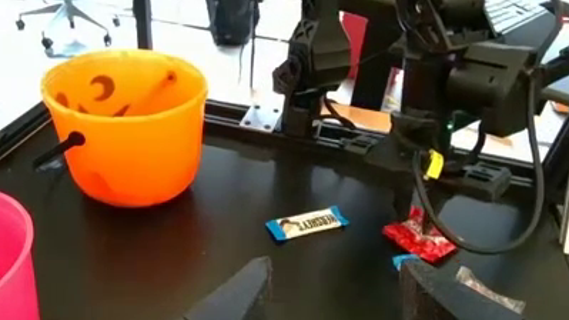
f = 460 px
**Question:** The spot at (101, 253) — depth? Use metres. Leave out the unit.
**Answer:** 0.470

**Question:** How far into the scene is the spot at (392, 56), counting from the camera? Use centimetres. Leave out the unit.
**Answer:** 95.0

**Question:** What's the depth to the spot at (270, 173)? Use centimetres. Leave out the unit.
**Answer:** 62.0

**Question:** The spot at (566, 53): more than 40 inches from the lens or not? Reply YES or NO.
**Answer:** NO.

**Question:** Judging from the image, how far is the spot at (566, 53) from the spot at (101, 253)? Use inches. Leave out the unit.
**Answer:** 22.3

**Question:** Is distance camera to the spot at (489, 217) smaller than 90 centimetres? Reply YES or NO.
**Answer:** YES.

